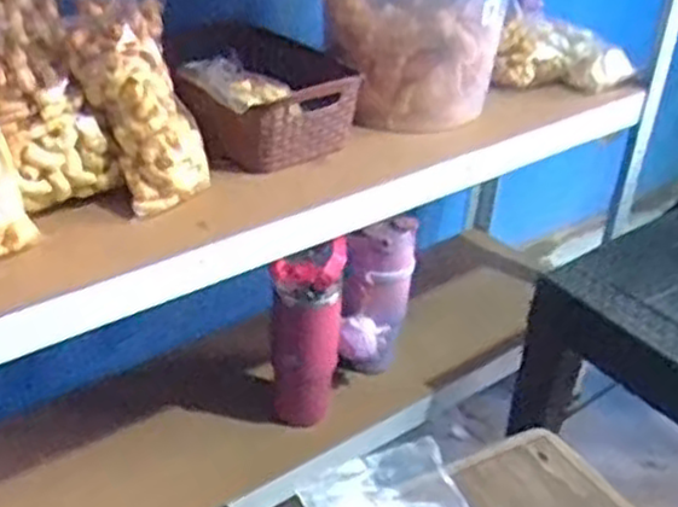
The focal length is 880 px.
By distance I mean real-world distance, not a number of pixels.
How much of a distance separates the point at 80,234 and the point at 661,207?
1.828 meters

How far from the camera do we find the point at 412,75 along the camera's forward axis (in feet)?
3.581

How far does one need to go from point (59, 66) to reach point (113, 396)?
510 millimetres

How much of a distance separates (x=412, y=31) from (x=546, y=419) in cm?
57.8

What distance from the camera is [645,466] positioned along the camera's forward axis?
1480 millimetres

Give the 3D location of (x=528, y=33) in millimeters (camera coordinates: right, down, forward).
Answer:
(269, -314, 1269)

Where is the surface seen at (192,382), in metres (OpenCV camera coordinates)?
(-0.207, 0.182, 1.246)

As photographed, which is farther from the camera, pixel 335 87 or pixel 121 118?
pixel 335 87

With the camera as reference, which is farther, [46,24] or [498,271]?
[498,271]

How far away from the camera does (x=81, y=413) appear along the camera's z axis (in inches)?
47.28

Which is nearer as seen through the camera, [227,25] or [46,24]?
[46,24]

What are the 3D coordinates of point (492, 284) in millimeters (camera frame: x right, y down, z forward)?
(284, 57, 1652)

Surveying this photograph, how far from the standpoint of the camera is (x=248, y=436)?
1261 mm

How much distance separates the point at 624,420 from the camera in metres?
1.478

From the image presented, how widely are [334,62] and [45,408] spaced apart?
1.973 feet

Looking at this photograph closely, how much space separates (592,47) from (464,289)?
1.774 feet

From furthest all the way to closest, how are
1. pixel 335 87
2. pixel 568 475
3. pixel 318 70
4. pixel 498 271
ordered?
pixel 498 271
pixel 318 70
pixel 335 87
pixel 568 475

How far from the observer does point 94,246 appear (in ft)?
2.884

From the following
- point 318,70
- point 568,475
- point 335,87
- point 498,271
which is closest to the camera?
point 568,475

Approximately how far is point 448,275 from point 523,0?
1.760 feet

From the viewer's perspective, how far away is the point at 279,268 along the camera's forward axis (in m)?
1.119

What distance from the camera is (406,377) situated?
130.3 centimetres

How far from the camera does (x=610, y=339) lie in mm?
1104
